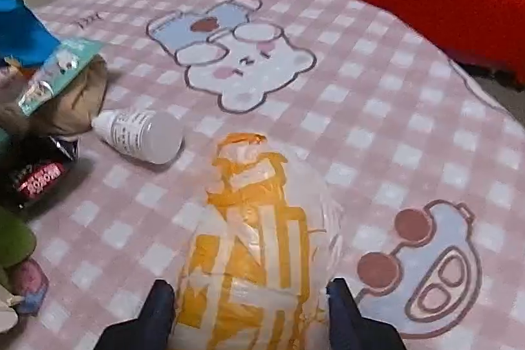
Prompt: Give me the width of the small white bottle @ x=145, y=131, please. Measure in cm.
Response: 2.4 centimetres.

Prompt: Say how far the small white bottle @ x=145, y=131 is from the orange-and-white plastic bag @ x=255, y=308. Measure in cm.
Response: 10.5 centimetres.

Prompt: Tell me which of the orange-and-white plastic bag @ x=255, y=308 and the small white bottle @ x=145, y=131 sits nearer to the lens.
Response: The orange-and-white plastic bag.

